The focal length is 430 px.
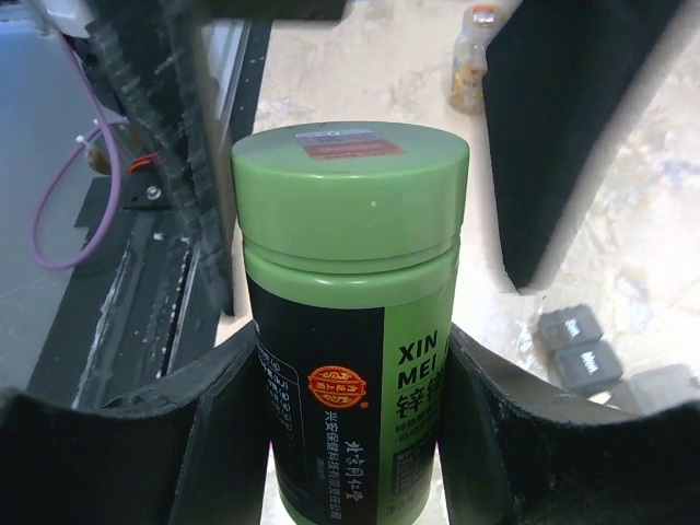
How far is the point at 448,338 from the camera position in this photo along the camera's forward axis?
111mm

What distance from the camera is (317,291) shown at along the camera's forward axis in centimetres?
7.9

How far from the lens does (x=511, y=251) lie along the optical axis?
0.119 meters

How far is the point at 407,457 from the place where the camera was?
107mm

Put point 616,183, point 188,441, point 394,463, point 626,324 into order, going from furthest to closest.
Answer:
point 616,183
point 626,324
point 394,463
point 188,441

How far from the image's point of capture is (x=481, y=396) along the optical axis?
8.6 centimetres

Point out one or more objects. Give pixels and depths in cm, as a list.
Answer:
- small green bottle [350,328]: 8.3 cm

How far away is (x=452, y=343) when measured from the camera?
11.2cm

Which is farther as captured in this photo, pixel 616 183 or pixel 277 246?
pixel 616 183

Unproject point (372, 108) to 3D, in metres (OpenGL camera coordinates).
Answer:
(0.015, 0.180, -0.483)

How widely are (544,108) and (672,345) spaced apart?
30.7 cm

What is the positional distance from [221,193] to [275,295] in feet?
0.075

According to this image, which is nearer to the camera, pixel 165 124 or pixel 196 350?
pixel 165 124

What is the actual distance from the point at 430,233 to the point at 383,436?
50 mm

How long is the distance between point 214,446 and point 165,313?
33.1 cm

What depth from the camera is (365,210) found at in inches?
2.83

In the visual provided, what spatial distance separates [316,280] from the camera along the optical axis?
0.258 feet

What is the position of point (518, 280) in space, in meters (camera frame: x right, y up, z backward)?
(0.044, -0.003, -0.118)
